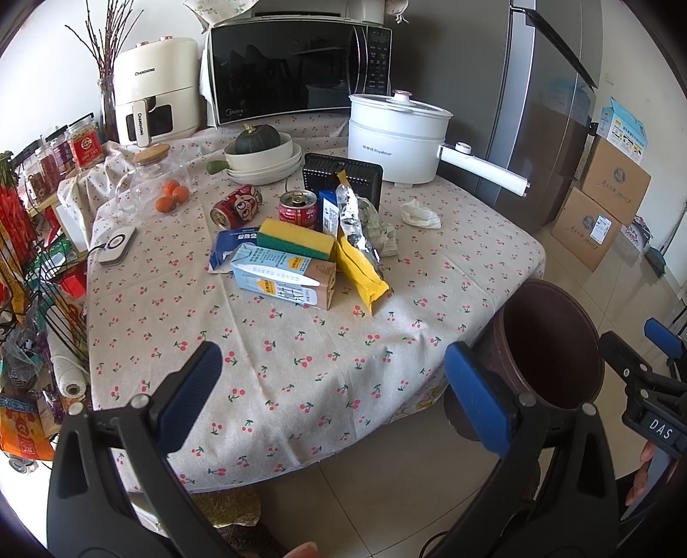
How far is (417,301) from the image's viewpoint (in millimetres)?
301

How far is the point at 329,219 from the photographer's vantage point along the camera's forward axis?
1.039 feet

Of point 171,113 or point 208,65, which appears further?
point 171,113

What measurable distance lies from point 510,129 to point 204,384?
0.73 metres

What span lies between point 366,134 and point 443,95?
14.63 inches

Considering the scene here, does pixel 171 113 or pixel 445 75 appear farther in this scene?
pixel 445 75

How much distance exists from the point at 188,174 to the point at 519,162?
0.82 meters

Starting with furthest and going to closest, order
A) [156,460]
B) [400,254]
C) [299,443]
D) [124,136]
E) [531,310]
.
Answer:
1. [124,136]
2. [531,310]
3. [400,254]
4. [299,443]
5. [156,460]

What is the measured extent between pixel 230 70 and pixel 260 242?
1.407ft

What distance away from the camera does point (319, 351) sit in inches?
10.56

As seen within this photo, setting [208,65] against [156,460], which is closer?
[156,460]

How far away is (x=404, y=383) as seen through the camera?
258mm

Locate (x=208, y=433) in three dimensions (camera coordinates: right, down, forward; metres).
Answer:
(-0.115, 0.152, 0.191)

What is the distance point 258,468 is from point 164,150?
528 mm

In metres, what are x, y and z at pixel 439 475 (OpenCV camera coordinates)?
(0.220, 0.423, 0.388)

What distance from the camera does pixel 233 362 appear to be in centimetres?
24.9

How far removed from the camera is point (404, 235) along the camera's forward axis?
0.40 metres

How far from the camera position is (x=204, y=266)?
0.35m

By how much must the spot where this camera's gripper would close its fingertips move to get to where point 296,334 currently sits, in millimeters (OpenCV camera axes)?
(-39, 36, 152)

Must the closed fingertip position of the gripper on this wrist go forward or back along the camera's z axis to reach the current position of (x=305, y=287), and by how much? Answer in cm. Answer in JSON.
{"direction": "forward", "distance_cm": 15.2}

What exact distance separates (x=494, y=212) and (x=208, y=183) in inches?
25.29

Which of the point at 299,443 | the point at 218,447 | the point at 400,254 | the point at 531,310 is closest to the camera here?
the point at 218,447

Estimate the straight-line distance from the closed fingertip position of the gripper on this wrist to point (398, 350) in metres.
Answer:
0.15

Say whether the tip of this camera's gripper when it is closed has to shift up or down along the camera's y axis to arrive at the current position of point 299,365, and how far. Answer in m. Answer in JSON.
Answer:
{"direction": "down", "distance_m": 0.062}

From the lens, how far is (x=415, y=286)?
322mm

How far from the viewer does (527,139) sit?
48.2 centimetres

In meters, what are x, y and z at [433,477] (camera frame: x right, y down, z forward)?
(0.208, 0.424, 0.387)
